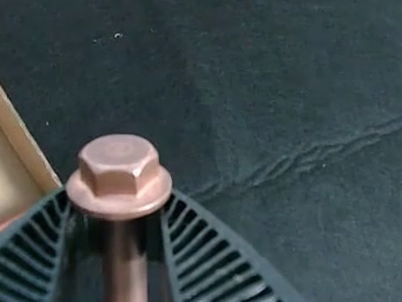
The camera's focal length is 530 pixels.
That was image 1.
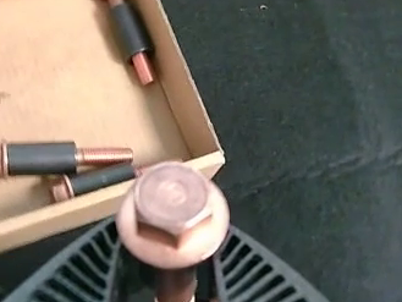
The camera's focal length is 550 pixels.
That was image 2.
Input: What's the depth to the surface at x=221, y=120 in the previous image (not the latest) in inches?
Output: 15.3
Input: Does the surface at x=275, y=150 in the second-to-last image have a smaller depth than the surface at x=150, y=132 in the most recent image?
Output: No
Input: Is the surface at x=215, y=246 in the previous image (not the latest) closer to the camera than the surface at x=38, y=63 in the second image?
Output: Yes
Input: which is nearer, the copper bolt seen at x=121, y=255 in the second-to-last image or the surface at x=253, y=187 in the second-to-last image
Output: copper bolt seen at x=121, y=255 in the second-to-last image
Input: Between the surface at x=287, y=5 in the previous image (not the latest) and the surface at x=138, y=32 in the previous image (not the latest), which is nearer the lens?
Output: surface at x=138, y=32 in the previous image (not the latest)
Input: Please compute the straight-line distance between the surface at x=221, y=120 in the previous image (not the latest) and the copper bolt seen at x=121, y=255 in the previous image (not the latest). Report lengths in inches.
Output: 11.1
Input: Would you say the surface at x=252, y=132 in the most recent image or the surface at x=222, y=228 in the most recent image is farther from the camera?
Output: surface at x=252, y=132 in the most recent image
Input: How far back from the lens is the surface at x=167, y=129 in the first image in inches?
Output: 14.6
